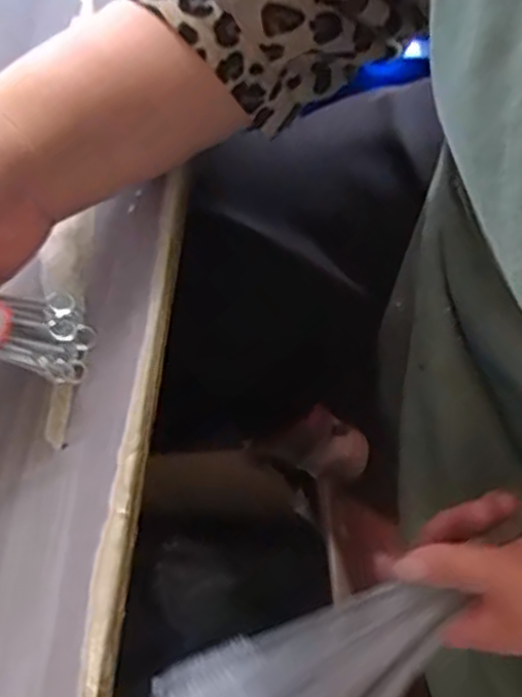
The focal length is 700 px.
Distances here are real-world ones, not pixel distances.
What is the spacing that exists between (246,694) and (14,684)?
0.389ft

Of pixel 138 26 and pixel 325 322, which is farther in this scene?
pixel 325 322

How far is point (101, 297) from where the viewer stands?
34.6 centimetres

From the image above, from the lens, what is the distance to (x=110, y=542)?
0.970 feet

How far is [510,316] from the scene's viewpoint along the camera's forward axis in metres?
0.37

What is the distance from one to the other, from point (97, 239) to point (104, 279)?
0.02 meters

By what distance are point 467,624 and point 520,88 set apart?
0.26 meters

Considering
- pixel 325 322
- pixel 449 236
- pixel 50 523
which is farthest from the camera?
pixel 325 322

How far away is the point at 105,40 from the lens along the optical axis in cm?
30.6

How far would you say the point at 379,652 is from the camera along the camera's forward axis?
1.123ft

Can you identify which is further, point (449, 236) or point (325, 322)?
point (325, 322)

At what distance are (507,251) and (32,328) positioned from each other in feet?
0.64

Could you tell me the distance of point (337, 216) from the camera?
475 millimetres

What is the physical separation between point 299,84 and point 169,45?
80mm

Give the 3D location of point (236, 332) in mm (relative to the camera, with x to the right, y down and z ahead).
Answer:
(-15, -12, 557)

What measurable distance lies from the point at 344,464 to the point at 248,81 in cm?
56.9

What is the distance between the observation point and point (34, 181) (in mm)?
294

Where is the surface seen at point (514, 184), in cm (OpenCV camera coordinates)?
(8.0, -5.1, 20.8)

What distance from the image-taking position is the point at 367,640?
346 mm

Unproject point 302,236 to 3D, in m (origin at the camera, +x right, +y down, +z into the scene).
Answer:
(0.032, -0.075, 0.476)

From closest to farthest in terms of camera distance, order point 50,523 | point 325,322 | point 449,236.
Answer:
point 50,523
point 449,236
point 325,322

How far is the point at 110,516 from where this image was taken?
0.30 metres

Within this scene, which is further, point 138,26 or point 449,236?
point 449,236
